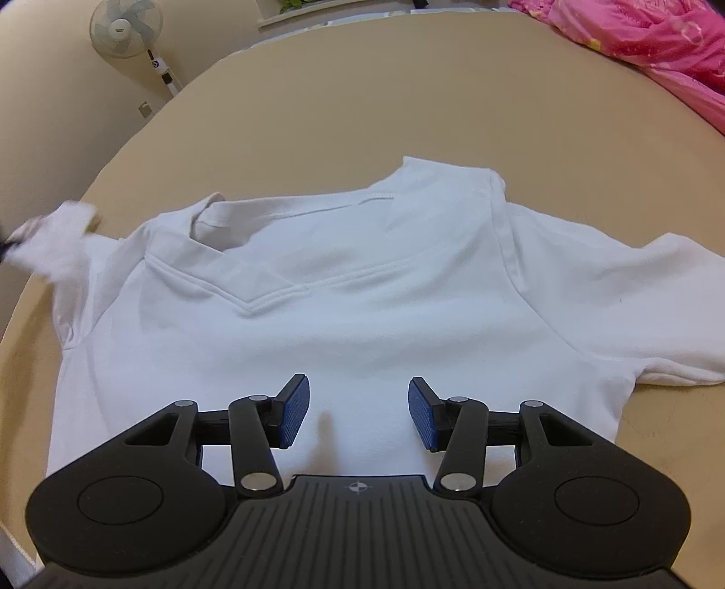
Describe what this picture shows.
A white garment lies spread out on a tan surface in front of a black two-fingered gripper, with a fan and a bright pink cloth in the background.
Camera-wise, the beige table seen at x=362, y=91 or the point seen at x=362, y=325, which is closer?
The point seen at x=362, y=325
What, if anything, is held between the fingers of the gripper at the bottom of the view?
Nothing is held between them.
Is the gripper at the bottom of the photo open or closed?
The gripper is open.
